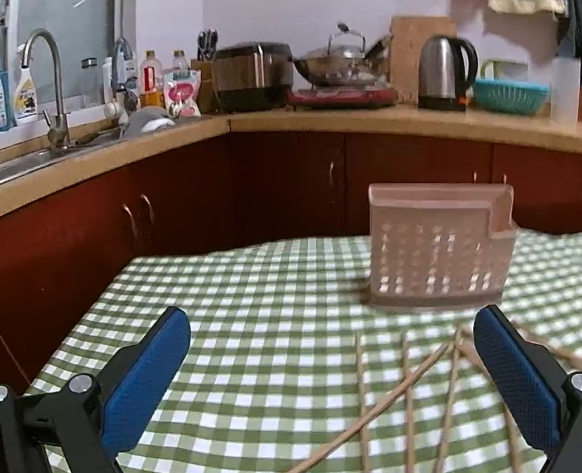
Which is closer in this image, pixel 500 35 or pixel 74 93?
pixel 500 35

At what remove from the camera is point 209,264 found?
56.7 cm

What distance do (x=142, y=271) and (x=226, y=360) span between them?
0.276 meters

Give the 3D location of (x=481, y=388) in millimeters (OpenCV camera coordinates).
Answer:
(183, 155, 279)

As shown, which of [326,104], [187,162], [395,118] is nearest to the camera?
[395,118]

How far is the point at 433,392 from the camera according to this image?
289 millimetres

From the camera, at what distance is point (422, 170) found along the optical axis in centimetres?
77.7

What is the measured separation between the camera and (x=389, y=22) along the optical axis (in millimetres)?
1114

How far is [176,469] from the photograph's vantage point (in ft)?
0.762

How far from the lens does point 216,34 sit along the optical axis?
1141mm

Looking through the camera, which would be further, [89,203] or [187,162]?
[187,162]

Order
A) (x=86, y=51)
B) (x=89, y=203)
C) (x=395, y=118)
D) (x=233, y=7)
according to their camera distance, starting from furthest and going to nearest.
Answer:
(x=233, y=7), (x=86, y=51), (x=395, y=118), (x=89, y=203)

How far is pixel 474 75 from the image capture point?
0.766 meters

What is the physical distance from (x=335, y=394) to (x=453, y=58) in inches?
35.83

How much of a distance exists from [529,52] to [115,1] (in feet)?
5.702

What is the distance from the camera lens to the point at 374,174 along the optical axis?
0.838 m

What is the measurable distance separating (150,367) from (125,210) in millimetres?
673

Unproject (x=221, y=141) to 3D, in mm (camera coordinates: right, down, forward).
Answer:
(-205, -270, 958)

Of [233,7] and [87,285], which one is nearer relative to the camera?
[87,285]

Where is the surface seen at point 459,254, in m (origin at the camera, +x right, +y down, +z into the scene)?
(0.193, 0.023, 0.363)

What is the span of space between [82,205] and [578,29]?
1.542 m

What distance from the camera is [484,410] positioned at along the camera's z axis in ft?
0.831

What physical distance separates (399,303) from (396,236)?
0.094 meters
